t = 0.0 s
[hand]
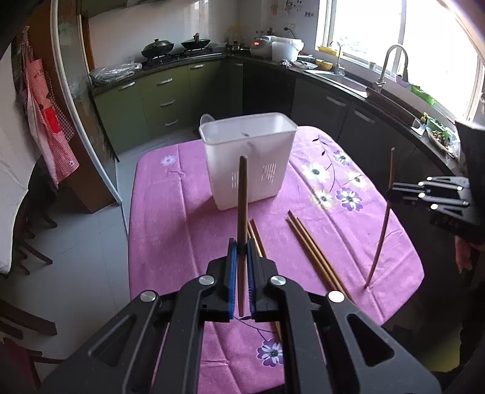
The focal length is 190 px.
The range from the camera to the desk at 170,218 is 13.9 inches.
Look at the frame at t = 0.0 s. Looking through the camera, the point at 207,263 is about 11.7 inches away.
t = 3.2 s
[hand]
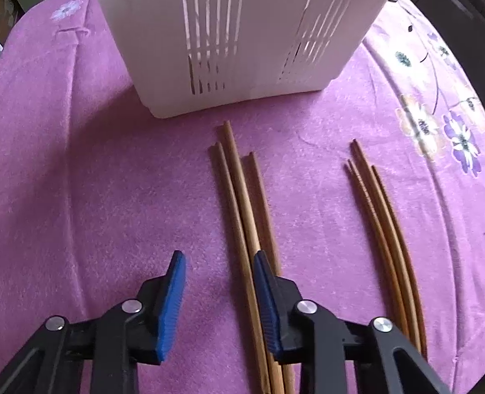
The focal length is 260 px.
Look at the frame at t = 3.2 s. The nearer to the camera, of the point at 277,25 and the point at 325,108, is the point at 277,25.
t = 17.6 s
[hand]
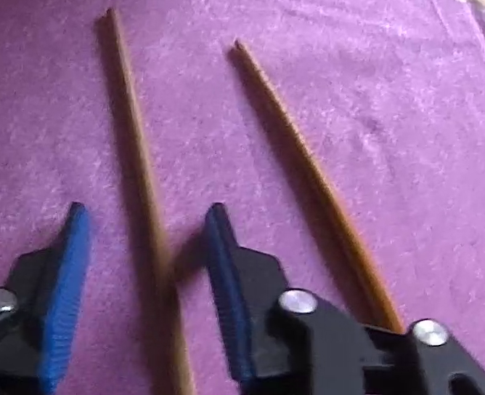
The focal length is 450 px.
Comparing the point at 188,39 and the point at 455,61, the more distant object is the point at 455,61.
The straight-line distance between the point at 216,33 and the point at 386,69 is 2.5 inches.
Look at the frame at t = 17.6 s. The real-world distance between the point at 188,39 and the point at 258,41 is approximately 0.9 inches.
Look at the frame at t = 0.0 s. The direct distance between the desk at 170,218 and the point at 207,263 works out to 4.8 inches.
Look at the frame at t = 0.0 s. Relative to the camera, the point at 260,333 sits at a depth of 8.8 inches.
